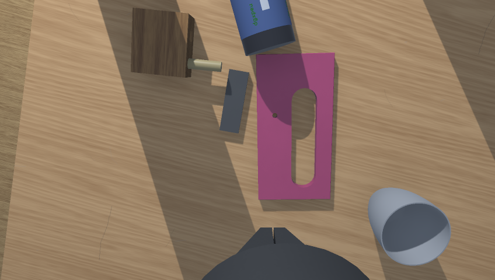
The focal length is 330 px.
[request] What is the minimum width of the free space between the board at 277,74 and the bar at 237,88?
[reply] 0.8 cm
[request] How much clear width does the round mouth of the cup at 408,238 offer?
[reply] 6.2 cm
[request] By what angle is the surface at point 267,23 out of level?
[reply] 3 deg
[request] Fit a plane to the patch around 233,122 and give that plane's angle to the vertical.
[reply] 90 deg
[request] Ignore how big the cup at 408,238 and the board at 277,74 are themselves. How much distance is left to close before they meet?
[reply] 4.1 cm
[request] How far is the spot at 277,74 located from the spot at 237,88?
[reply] 4.4 cm
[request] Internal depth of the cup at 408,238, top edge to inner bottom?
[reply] 6.8 cm
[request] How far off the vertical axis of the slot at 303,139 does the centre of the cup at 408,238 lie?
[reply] 12.5 cm
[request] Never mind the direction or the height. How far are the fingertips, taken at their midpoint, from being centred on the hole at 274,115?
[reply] 3.2 cm
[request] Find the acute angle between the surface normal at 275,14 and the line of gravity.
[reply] 26 deg
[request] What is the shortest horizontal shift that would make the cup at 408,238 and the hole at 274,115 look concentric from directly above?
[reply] 16.6 cm
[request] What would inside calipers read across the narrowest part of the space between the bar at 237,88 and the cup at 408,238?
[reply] 16.1 cm
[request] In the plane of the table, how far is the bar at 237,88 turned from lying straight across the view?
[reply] 80 deg
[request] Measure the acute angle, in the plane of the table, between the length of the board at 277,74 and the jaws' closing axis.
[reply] 89 deg
